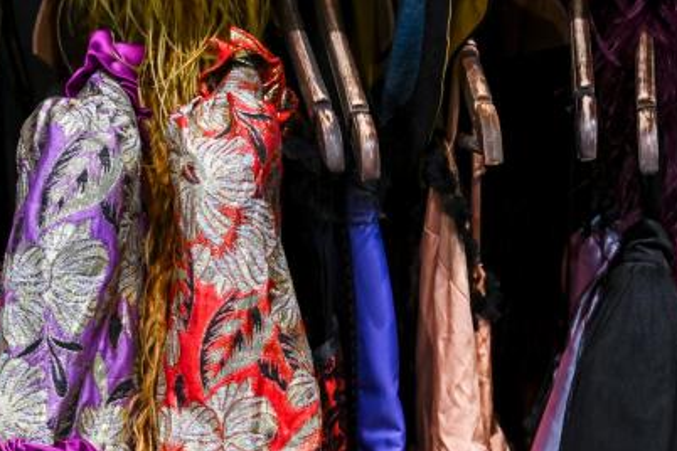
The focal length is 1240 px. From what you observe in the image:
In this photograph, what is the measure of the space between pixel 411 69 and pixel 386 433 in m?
0.29

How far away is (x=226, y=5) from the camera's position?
3.40ft

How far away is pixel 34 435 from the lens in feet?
3.05

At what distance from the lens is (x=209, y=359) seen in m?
0.91

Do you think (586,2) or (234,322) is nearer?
(234,322)

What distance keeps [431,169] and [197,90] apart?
0.21 meters

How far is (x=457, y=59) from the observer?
1.04 m

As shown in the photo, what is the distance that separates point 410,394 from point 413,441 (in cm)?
5

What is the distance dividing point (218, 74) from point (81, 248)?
0.57 feet

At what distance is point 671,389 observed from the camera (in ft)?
3.13

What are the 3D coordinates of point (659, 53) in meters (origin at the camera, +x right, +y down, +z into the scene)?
(0.27, -0.14, 1.06)

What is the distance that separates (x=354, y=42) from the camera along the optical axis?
1229 mm

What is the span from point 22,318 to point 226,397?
17 centimetres

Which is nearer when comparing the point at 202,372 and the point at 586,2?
the point at 202,372

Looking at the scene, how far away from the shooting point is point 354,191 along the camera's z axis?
1010 mm

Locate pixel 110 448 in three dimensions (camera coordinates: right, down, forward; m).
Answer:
(-0.18, 0.17, 0.95)

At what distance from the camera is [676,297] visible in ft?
3.21

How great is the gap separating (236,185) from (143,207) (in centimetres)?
12

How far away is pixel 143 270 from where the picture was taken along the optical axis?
1011mm

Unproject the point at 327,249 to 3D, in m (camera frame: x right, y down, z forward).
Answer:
(-0.01, 0.02, 1.01)
